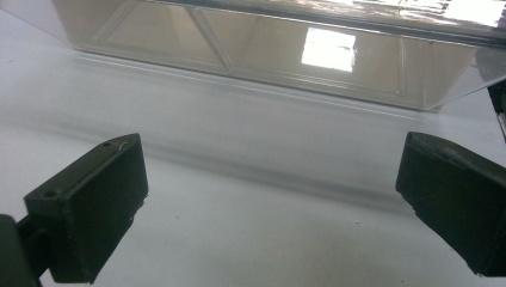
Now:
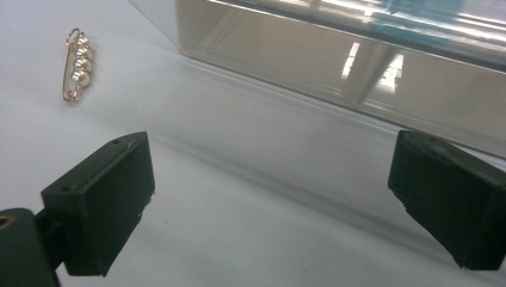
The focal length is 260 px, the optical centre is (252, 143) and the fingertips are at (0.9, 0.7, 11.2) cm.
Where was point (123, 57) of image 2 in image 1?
[14, 59]
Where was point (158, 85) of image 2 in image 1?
[50, 81]
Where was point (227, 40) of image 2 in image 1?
[117, 30]
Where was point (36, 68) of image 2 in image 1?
out of view
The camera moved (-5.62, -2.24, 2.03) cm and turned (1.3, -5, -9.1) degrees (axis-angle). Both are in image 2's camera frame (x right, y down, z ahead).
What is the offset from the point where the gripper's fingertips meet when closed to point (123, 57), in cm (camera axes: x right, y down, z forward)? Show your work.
Match in image 1: (14, 59)
Lens distortion: small
With the camera's turn undone = (14, 59) rotated by (-1.3, 5, 9.1) degrees = (68, 39)
Parallax in x = 68 - 123 = -55 px
Pixels from centre = 68 - 252 = -184 px
Depth = (focal length * move right - pixels from centre * move ahead) / parallax = (260 * (-5.62) - (-184) * 2.03) / (-55) = (-1461.2 - (-373.52)) / (-55) = -1087.68 / (-55) = 19.8 cm
Right of the camera = (x - centre x) * depth / focal length = (123 - 252) * 19.8 / 260 = -9.8 cm
Down from the camera = (y - centre y) * depth / focal length = (57 - 143) * 19.8 / 260 = -6.5 cm
Offset = (right, down, depth) - fingertips = (-9.8, -6.5, 19.8) - (0.9, 0.7, 11.2) = (-10.7, -7.2, 8.6) cm
If I closed now, would that point be between the fingertips? no
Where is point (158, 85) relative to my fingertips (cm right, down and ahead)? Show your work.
Match in image 1: (50, 81)
Lens distortion: small
With the camera's turn undone = (50, 81) rotated by (-1.3, 5, 9.1) degrees = (96, 63)
Parallax in x = 96 - 158 = -62 px
Pixels from centre = 96 - 252 = -156 px
Depth = (focal length * move right - pixels from centre * move ahead) / parallax = (260 * (-5.62) - (-156) * 2.03) / (-62) = (-1461.2 - (-316.68)) / (-62) = -1144.52 / (-62) = 18.5 cm
Right of the camera = (x - centre x) * depth / focal length = (158 - 252) * 18.5 / 260 = -6.7 cm
Down from the camera = (y - centre y) * depth / focal length = (85 - 143) * 18.5 / 260 = -4.1 cm
Offset = (right, down, depth) - fingertips = (-6.7, -4.1, 18.5) - (0.9, 0.7, 11.2) = (-7.6, -4.8, 7.3) cm
If I closed now, would that point be between the fingertips? no
